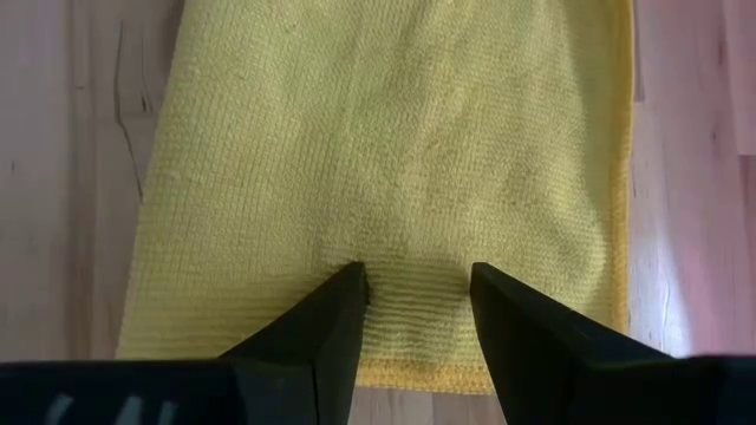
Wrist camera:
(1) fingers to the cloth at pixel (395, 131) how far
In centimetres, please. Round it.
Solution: 4 cm in a straight line.
